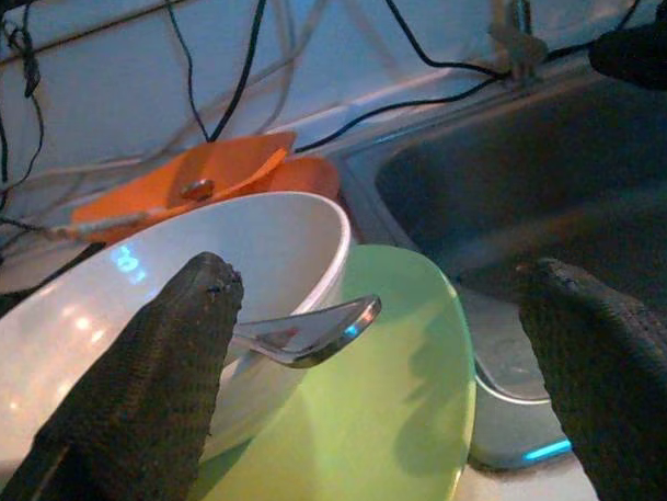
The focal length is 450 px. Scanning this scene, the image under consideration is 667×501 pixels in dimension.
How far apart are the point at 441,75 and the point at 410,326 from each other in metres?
0.439

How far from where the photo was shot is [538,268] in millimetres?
90

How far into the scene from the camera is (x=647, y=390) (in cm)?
6.0

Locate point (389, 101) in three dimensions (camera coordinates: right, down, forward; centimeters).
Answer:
(7.0, -18.7, 55.8)

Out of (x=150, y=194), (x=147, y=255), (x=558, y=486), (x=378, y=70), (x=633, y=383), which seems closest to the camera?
(x=633, y=383)

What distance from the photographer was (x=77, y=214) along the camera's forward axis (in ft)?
1.291

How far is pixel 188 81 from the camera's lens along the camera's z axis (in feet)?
1.653

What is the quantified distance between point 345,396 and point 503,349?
2.83 inches

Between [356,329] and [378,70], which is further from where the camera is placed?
[378,70]

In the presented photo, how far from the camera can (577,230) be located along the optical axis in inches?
20.91

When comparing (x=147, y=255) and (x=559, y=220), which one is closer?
(x=147, y=255)

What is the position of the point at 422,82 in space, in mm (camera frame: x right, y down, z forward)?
(110, -209, 551)

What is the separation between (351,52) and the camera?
0.530 m

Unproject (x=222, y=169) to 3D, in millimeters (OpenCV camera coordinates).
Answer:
(-112, -81, 450)

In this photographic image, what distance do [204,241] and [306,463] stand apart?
132 mm

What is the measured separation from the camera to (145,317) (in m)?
0.074

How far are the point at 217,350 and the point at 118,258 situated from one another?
7.28 inches

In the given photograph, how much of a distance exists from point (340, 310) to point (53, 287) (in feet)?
0.609

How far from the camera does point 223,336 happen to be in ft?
0.303

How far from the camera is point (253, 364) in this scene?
0.119 m

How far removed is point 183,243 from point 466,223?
0.367 m

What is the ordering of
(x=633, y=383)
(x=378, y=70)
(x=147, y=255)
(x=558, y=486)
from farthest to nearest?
1. (x=378, y=70)
2. (x=147, y=255)
3. (x=558, y=486)
4. (x=633, y=383)
